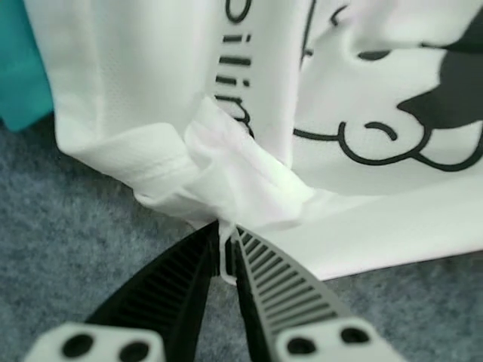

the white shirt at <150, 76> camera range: 15 cm
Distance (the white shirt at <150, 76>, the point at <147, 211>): 6 cm
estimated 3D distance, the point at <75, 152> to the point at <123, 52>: 5 cm
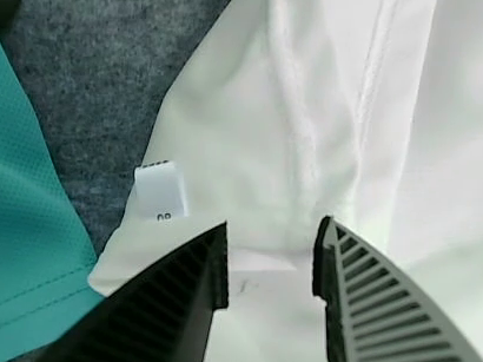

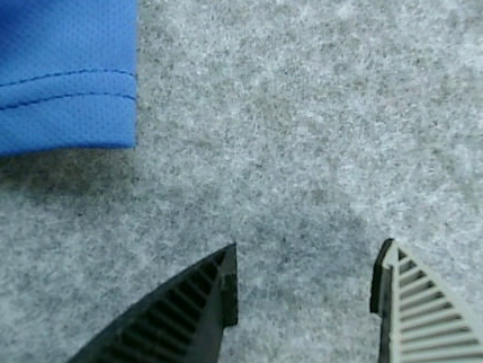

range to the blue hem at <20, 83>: 13 cm
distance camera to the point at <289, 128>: 14 cm
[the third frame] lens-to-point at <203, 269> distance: 12 cm
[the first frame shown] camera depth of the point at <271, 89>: 14 cm
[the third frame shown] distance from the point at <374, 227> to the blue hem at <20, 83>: 10 cm
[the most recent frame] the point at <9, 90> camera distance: 13 cm
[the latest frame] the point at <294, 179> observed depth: 14 cm
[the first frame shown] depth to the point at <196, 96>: 15 cm
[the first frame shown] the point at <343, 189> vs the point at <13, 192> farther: the point at <343, 189>
